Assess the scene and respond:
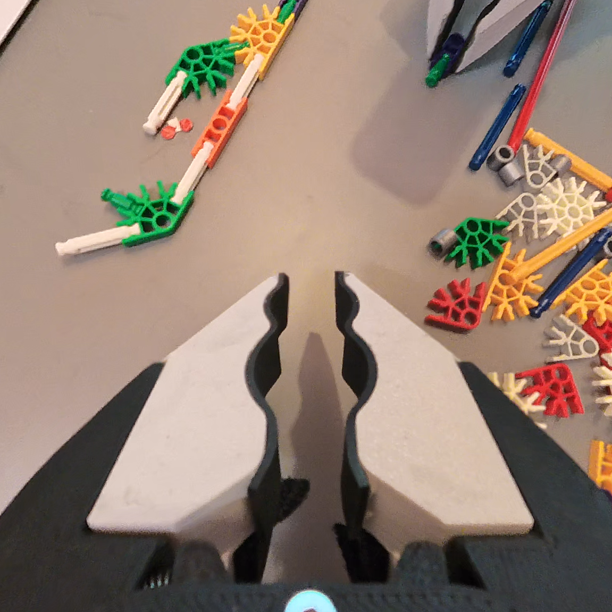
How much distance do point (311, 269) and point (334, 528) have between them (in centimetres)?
11.1

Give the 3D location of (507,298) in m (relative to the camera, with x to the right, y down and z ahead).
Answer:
(0.094, -0.003, 0.196)

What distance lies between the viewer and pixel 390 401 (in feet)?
0.274

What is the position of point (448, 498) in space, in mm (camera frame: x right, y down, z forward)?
(22, 30, 65)

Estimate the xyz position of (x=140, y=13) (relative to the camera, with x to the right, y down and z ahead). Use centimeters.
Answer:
(-8.0, -14.2, 21.8)

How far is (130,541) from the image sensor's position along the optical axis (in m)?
0.060

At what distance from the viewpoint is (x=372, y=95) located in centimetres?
22.0

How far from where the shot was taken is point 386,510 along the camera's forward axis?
6.6cm

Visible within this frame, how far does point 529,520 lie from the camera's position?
0.061 m

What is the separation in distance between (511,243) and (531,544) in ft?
0.578

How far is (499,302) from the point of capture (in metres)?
0.196

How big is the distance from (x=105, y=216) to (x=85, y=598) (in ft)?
0.555

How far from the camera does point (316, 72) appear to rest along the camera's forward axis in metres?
0.220

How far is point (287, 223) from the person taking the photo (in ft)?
0.656

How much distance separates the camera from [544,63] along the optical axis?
22.7cm
